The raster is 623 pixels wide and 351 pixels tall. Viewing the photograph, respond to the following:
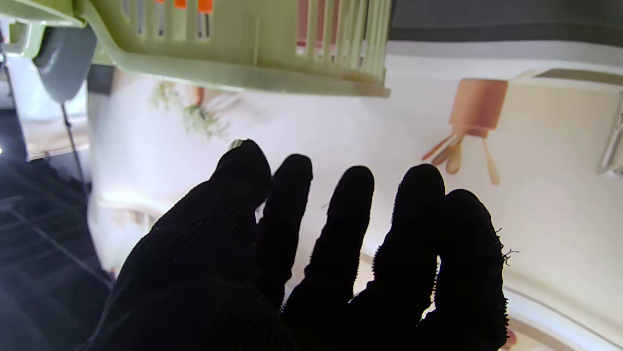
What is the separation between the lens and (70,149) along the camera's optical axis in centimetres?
260.3

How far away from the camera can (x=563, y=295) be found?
15.91 inches

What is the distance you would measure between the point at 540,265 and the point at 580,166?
16.2 centimetres

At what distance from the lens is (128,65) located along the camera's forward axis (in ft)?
0.583

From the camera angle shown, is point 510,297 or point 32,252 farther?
point 32,252

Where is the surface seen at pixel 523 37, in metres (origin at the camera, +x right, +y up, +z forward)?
(0.323, 0.209, 0.384)

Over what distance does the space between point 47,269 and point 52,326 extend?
0.704 m

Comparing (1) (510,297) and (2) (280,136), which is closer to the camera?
(1) (510,297)

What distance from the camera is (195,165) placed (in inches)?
34.97

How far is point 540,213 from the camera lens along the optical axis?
408 millimetres

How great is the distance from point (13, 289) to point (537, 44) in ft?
13.237

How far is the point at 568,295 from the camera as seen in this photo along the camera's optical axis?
1.315ft

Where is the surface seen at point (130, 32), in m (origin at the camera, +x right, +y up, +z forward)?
(-0.118, 0.101, 0.180)

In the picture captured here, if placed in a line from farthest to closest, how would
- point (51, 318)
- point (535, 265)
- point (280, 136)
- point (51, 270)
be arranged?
point (51, 270), point (51, 318), point (280, 136), point (535, 265)

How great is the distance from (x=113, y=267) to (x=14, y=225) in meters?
3.055

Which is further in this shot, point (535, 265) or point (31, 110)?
point (31, 110)

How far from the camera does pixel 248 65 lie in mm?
143

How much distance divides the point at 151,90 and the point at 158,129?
4.87 inches

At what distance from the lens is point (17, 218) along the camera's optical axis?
313.2cm

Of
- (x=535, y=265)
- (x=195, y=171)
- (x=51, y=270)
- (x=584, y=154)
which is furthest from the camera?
(x=51, y=270)

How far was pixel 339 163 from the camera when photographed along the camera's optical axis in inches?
23.33

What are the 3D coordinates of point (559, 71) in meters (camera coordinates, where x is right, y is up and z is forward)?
(0.360, 0.153, 0.367)

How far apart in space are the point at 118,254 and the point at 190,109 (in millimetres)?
806
